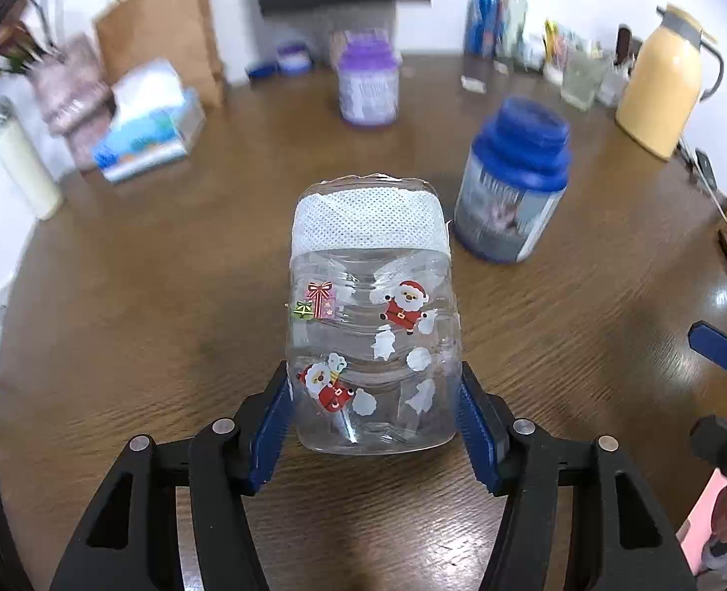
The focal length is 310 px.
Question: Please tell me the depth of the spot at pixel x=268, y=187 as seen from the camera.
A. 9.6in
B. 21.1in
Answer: A

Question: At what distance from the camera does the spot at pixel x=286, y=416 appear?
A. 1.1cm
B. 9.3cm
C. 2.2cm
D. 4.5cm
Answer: B

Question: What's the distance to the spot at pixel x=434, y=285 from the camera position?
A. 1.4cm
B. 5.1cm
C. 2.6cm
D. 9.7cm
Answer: D

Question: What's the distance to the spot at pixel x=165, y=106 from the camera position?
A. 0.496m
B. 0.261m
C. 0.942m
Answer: B

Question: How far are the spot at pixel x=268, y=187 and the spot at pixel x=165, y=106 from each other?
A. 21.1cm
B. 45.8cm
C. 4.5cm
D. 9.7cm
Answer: A

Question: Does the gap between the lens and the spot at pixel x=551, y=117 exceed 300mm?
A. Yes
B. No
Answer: B

